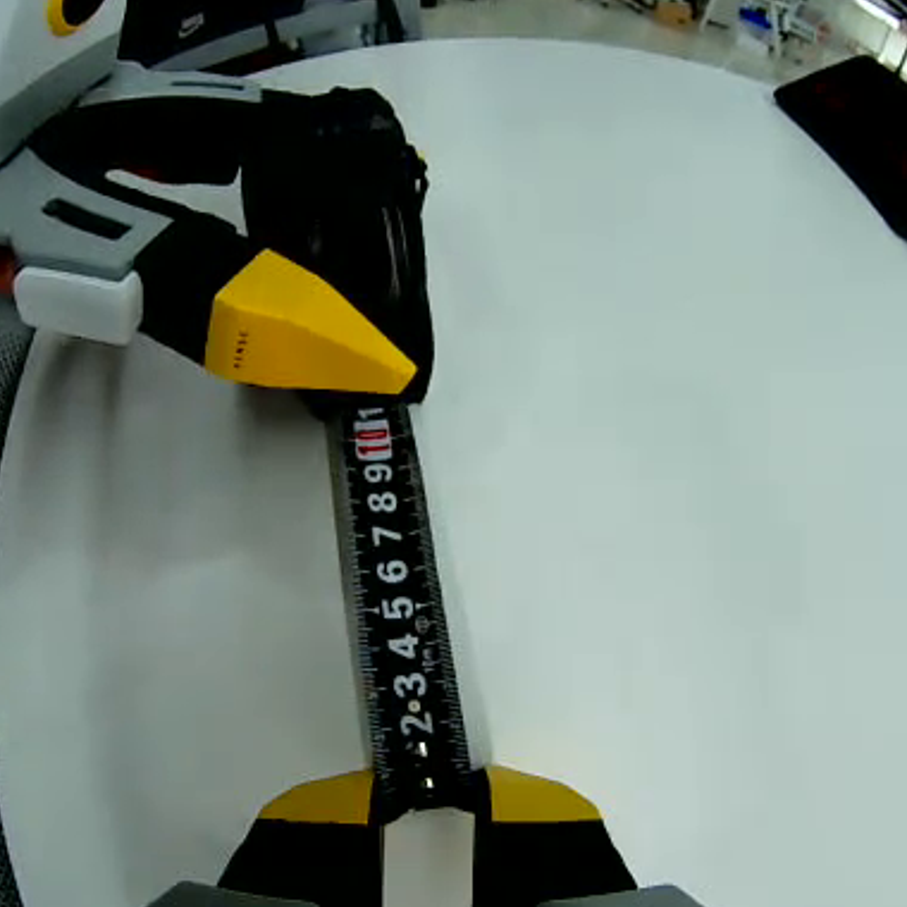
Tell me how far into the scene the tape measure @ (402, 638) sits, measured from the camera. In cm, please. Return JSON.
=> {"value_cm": 11.6}
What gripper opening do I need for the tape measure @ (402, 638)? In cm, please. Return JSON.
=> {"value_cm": 2.2}
